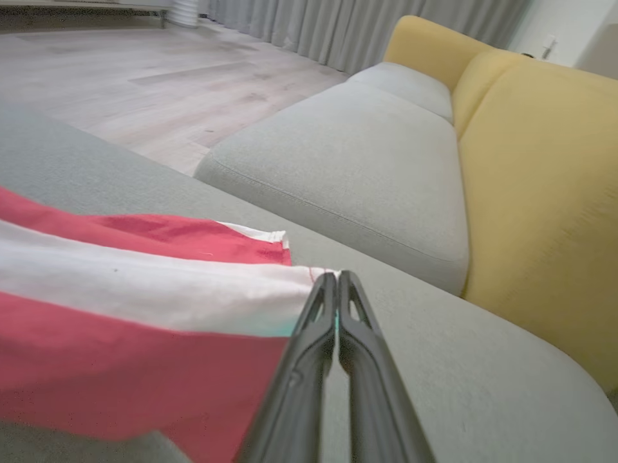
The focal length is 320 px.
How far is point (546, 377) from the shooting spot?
1.107 ft

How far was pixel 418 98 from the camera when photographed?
1.521m

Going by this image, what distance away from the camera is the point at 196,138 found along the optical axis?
139.5cm

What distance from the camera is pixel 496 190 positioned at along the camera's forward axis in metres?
0.671

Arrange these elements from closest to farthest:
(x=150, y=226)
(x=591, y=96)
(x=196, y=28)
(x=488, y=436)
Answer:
(x=488, y=436) → (x=150, y=226) → (x=591, y=96) → (x=196, y=28)

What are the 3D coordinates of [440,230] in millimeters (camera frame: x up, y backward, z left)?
(2, -590, -249)

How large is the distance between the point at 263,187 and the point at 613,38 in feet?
4.769

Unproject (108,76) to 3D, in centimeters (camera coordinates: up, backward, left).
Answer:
(76.0, -167.6, 98.5)

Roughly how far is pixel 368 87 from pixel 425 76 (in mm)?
1043

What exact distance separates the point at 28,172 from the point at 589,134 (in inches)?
29.18

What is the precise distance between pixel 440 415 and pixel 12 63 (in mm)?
2131

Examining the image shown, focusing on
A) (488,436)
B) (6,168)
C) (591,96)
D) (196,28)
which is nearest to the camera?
(488,436)

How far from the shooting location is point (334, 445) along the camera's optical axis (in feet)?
0.693

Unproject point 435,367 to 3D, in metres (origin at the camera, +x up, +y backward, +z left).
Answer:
(-0.135, -0.297, -0.125)

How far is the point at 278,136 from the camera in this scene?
0.689 metres

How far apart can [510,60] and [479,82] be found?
168 millimetres

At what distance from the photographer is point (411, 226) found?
1.872ft

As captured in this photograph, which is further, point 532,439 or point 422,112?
point 422,112

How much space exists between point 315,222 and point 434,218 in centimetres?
23.6

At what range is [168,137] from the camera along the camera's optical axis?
4.413ft

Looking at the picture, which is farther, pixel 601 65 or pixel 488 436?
pixel 601 65

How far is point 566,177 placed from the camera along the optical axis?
1.455 feet
